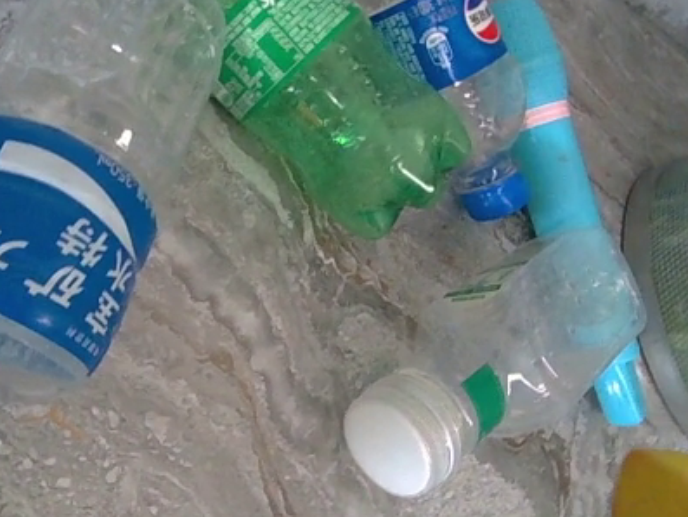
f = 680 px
**Question:** Moving the small bottle located at <538, 323> the greatest distance sideways to touch a side border, which border, right or left, would it touch?
**Answer:** Left

**Question:** Which way should the gripper drift, right or left, to steer clear of the small bottle located at <538, 323>?
**Answer:** Left

